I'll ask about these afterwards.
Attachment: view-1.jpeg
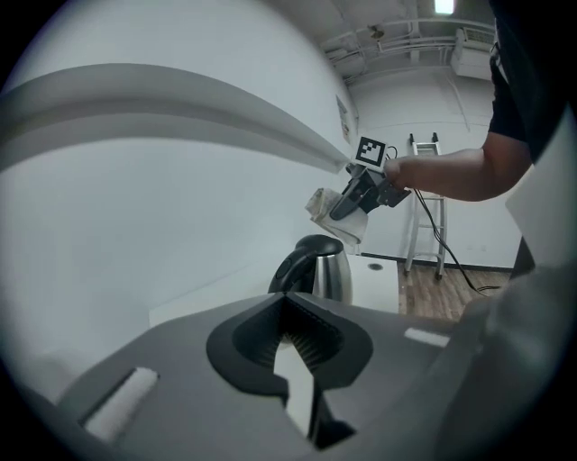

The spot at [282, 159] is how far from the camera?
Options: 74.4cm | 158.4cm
74.4cm
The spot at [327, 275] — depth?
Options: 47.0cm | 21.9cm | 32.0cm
21.9cm
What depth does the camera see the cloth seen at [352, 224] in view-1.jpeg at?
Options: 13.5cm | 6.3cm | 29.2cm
29.2cm
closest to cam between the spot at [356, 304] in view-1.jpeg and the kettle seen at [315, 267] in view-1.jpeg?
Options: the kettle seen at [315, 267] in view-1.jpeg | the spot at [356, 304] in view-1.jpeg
the kettle seen at [315, 267] in view-1.jpeg
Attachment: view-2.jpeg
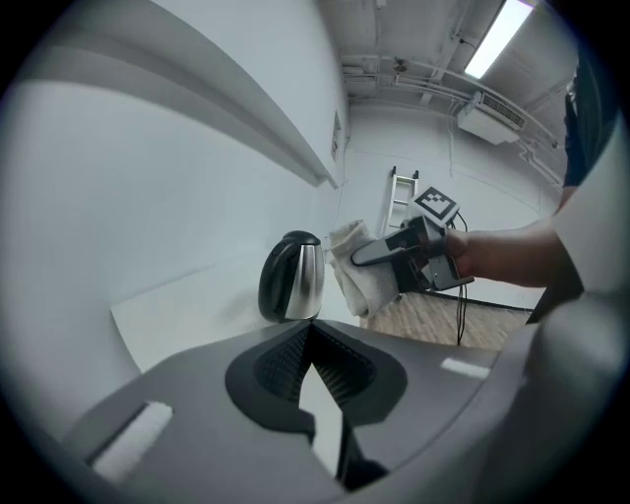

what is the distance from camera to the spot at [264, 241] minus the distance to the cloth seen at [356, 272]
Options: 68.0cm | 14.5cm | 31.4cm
68.0cm
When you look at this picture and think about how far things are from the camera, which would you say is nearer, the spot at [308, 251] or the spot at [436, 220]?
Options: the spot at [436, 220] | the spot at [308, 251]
the spot at [436, 220]
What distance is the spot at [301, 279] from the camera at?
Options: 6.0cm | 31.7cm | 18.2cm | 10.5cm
31.7cm
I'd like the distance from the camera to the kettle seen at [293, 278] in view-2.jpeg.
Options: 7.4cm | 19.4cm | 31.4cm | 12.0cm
31.4cm
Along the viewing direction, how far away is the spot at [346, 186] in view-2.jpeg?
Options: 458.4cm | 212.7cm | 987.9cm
212.7cm
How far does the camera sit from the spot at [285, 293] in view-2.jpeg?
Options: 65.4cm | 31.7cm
31.7cm
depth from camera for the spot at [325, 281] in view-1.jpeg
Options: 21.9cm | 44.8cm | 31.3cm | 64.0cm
21.9cm
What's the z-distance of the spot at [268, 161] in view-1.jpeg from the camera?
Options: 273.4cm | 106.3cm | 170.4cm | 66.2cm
66.2cm
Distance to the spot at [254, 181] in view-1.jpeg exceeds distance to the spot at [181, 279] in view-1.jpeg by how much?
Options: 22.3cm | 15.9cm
22.3cm
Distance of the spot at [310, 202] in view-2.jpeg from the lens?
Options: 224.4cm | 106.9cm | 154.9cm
154.9cm
